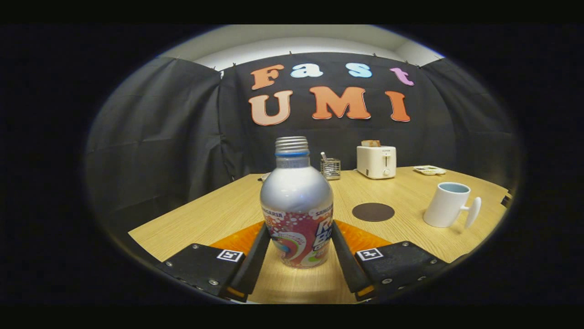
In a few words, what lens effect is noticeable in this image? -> Strong fisheye distortion with black edges
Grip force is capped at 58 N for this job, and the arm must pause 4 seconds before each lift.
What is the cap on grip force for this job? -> The grip force is capped at 58 N.
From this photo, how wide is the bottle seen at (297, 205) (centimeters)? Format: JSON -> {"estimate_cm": 5.9}
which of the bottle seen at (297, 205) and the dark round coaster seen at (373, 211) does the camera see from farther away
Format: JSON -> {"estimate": "dark round coaster"}
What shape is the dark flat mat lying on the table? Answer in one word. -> Round
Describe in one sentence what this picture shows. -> A gripper's two fingers are around a silver metal bottle at a wooden table with a white mug, a dark coaster and a toaster, in front of a black curtain with colourful letters reading "Fast UMI".
